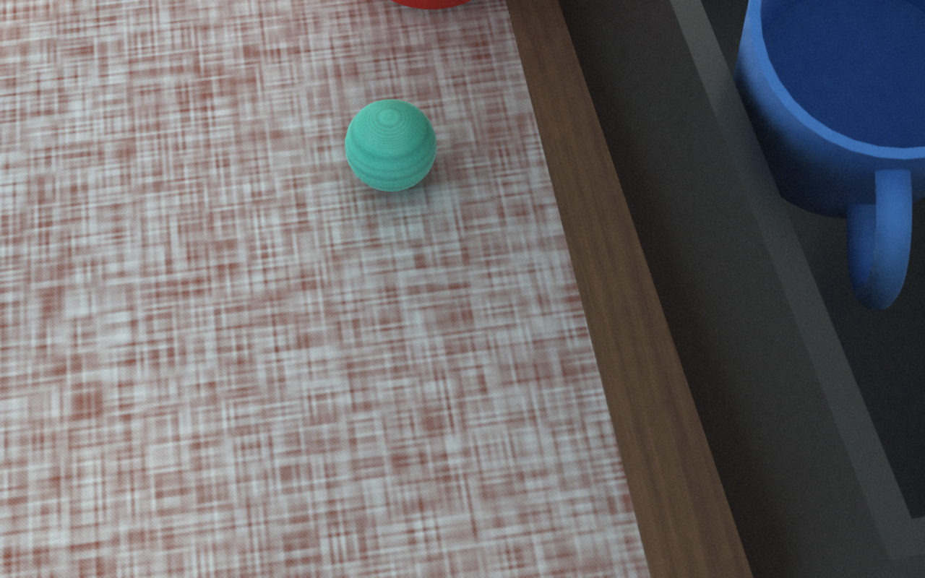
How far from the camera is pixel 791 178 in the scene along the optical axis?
486mm

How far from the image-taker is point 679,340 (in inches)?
20.82

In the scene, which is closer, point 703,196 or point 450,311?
point 703,196

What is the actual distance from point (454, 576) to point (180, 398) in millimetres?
117

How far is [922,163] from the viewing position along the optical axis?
16.46 inches

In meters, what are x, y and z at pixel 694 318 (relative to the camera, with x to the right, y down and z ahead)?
(0.078, 0.010, 0.504)

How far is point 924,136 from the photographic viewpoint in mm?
516

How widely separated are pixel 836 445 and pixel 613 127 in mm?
211

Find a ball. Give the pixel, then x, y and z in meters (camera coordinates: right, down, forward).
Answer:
(390, 145), at (-0.026, -0.052, 0.549)

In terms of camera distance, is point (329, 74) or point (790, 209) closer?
point (790, 209)

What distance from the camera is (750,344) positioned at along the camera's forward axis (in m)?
0.446

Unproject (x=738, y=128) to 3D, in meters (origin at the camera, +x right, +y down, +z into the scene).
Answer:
(0.080, -0.047, 0.437)

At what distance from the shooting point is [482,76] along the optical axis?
23.91 inches

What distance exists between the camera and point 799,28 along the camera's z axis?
52.5 cm

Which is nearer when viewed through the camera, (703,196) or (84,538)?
(703,196)

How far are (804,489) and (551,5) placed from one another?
275 mm

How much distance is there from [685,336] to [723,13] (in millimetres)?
166

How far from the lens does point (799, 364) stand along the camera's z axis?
1.330 feet
